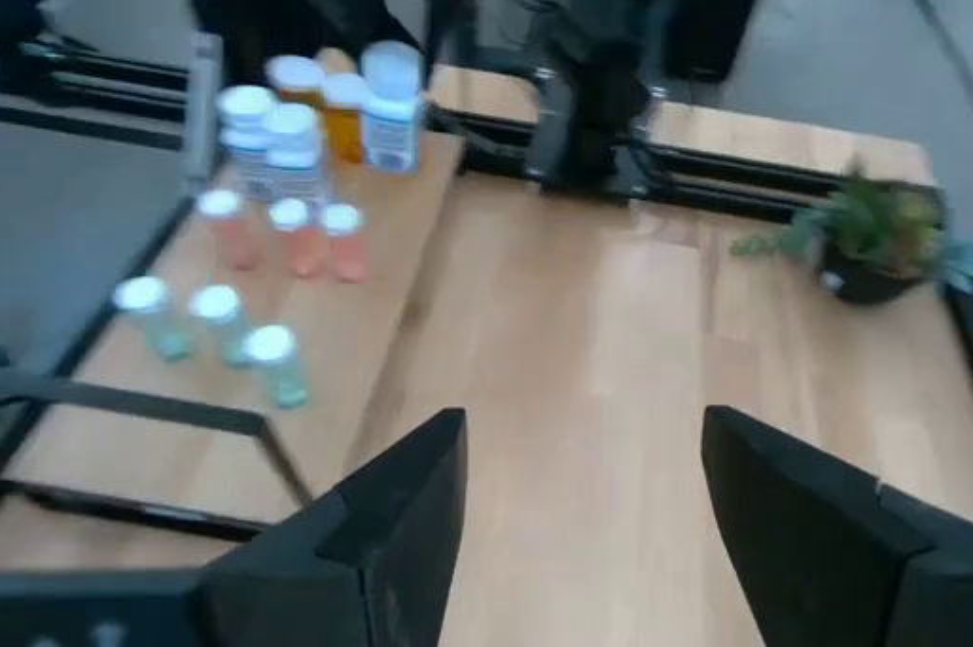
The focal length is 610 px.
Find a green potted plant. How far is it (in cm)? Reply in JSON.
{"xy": [873, 231], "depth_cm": 50.6}
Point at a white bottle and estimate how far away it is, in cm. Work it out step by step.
Location: (247, 103)
Edges: (244, 193), (248, 85)
Span in pixels = sqrt((248 - 244)**2 + (193 - 85)**2) = 108 px
Actual span ~ 8.6 cm
Depth = focal length * actual span / span in pixels = 610 * 8.6 / 108 = 48.6 cm
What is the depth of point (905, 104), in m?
2.468
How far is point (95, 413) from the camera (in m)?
0.395
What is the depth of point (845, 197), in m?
0.519
